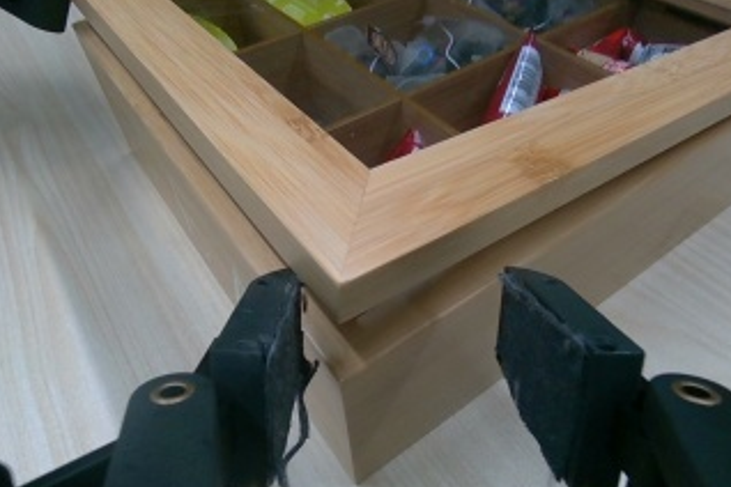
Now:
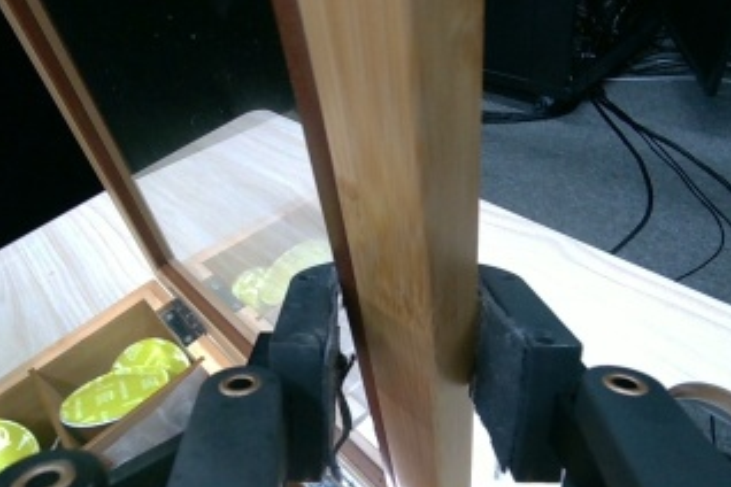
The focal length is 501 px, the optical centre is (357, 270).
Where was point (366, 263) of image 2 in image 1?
moved
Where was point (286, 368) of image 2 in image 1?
on the gripper
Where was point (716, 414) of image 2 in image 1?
out of view
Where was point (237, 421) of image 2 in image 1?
on the gripper
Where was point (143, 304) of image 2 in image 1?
out of view
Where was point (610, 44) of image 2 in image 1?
out of view
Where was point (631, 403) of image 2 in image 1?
on the gripper
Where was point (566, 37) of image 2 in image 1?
out of view
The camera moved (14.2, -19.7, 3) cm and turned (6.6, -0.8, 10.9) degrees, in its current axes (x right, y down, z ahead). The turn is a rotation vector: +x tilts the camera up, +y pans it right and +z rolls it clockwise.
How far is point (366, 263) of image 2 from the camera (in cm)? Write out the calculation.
In image 1: it moved, so can't triangulate
Depth ~ 8.1 cm
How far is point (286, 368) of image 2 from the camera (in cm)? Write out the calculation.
In image 1: it moves with the camera, so can't triangulate
Depth ~ 7.3 cm
